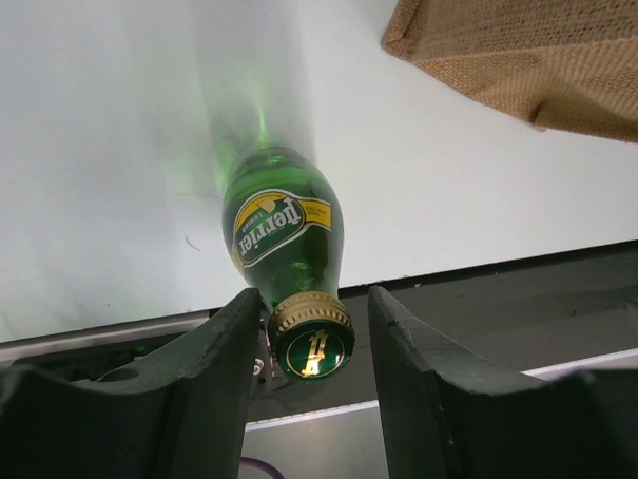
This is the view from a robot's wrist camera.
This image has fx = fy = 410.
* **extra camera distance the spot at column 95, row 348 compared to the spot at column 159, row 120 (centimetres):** 5.8
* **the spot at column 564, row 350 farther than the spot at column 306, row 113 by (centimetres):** 13.1
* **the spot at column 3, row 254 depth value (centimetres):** 28.3
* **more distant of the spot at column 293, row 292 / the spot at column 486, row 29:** spot at column 486, row 29
